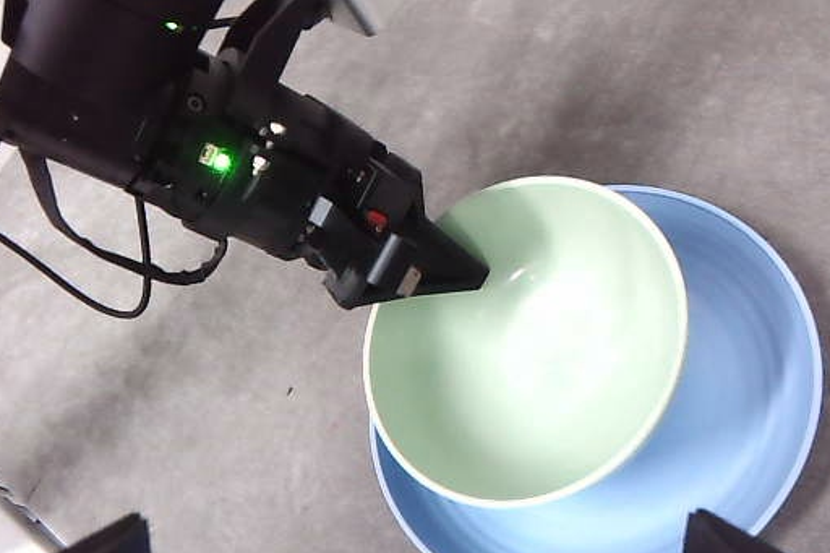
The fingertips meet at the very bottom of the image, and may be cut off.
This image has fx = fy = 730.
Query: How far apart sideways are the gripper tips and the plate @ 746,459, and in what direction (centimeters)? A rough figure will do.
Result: It comes to 13 cm right.
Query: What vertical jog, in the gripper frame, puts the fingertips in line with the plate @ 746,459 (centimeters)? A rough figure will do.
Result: It's 7 cm down.
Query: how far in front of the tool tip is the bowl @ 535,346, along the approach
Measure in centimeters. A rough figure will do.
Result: Close to 21 cm.
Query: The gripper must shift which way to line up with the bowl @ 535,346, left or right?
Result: It's right for the bowl @ 535,346.
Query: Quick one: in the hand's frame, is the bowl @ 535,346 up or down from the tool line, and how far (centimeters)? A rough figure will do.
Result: It's 4 cm down.
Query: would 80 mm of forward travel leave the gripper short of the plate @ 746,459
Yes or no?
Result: yes
